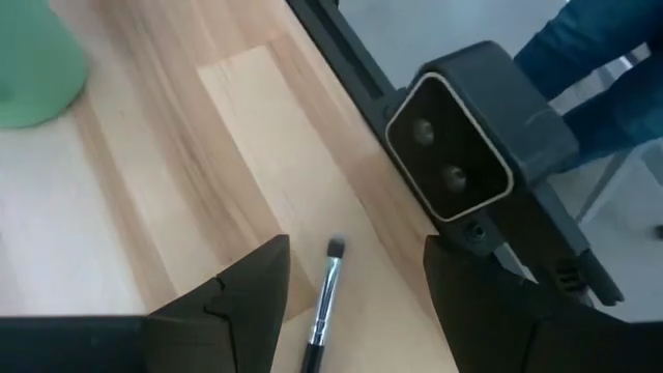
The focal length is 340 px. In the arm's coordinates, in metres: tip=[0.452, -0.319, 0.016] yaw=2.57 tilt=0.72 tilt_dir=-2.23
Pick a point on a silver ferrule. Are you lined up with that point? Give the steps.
Silver ferrule: pixel (325, 300)
Spot straight below the gripper: (356, 259)
Error right in the image ~ -0.011 m
Error up in the image ~ -0.016 m
Image right, in the arm's axes = (cos(yaw), sin(yaw)) = (cos(2.57), sin(2.57)) = (-0.841, 0.541)
Image up, in the arm's axes = (-sin(yaw), cos(yaw)) = (-0.541, -0.841)
Move = error right * image right + error up * image up = -0.011 * (-0.841, 0.541) + (-0.016) * (-0.541, -0.841) = (0.018, 0.008) m
Target = tip + move = (0.452, -0.319) + (0.018, 0.008) = (0.470, -0.311) m
Distance to move = sqrt(0.018**2 + 0.008**2) = 0.01970 m
Lined up (within 0.02 m)? 0.01970 < 0.02, so yes
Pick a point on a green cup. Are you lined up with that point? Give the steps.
Green cup: pixel (42, 56)
Spot straight below the gripper: (356, 259)
Error right in the image ~ -0.111 m
Error up in the image ~ 0.063 m
Image right, in the arm's axes = (cos(yaw), sin(yaw)) = (cos(2.57), sin(2.57)) = (-0.841, 0.541)
Image up, in the arm's axes = (-sin(yaw), cos(yaw)) = (-0.541, -0.841)
Move = error right * image right + error up * image up = -0.111 * (-0.841, 0.541) + 0.063 * (-0.541, -0.841) = (0.059, -0.113) m
Target = tip + move = (0.452, -0.319) + (0.059, -0.113) = (0.511, -0.432) m
Distance to move = sqrt(0.059**2 + (-0.113)**2) = 0.127 m
Lined up (within 0.02 m)? 0.127 >= 0.02, so no
